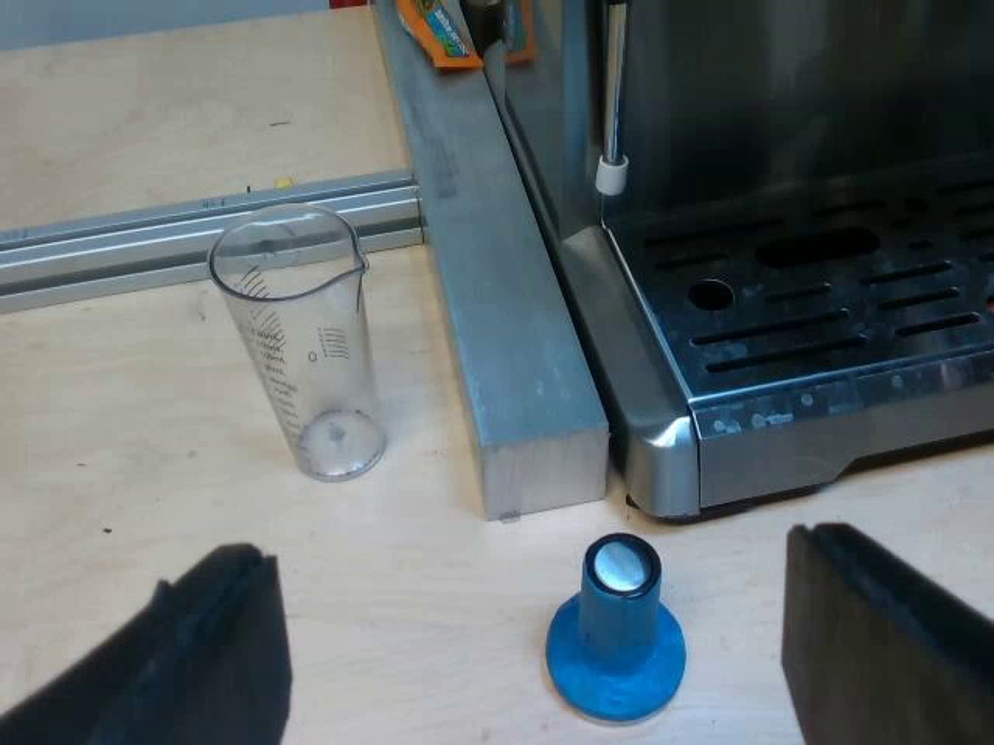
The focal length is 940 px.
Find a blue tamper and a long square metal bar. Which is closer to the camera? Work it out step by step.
Blue tamper: pixel (617, 637), depth ≈ 30.8 cm
Long square metal bar: pixel (497, 295), depth ≈ 40.6 cm
Compare the depths: 30.8 < 40.6
Closer to the camera: blue tamper
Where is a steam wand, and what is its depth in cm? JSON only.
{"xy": [612, 110], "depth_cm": 38.0}
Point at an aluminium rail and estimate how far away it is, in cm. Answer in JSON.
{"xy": [156, 239], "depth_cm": 47.9}
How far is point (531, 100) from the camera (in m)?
0.459
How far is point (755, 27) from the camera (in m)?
0.379
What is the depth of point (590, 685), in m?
0.326
